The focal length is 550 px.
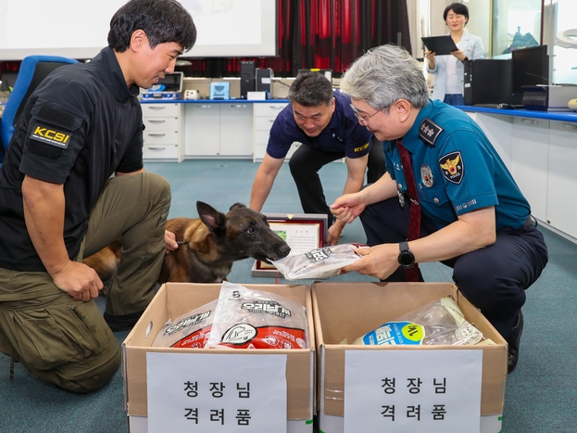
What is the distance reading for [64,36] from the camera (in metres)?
8.01

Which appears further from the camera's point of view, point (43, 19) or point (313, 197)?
point (43, 19)

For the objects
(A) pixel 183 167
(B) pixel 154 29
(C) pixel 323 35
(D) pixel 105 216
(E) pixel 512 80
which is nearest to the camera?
(B) pixel 154 29

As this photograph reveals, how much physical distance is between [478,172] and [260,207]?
58.8 inches

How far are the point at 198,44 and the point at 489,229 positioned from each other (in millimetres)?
7124

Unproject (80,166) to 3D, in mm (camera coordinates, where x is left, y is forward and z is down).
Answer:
(564, 1486, -135)

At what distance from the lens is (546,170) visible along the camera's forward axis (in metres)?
3.50

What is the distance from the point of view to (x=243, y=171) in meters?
6.51

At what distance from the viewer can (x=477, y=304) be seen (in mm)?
1504

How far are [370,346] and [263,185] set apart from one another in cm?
175

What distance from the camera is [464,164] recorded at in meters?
1.43

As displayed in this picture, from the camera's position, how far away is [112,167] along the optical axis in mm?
1657

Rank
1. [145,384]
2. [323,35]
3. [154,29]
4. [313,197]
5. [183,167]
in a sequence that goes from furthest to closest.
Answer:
1. [323,35]
2. [183,167]
3. [313,197]
4. [154,29]
5. [145,384]

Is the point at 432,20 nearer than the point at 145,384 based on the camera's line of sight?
No

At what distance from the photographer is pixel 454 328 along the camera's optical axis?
4.54 feet

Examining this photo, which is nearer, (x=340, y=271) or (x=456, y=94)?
(x=340, y=271)

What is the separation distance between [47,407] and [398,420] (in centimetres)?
98

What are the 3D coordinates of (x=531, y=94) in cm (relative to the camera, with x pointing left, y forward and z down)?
(-159, 365, -80)

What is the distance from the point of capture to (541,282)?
2627 mm

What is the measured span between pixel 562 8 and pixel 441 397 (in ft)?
14.4

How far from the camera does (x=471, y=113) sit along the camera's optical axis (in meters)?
4.73

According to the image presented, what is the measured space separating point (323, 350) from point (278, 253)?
95 cm

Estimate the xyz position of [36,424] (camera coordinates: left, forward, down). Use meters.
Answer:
(0.66, 1.43, 0.54)
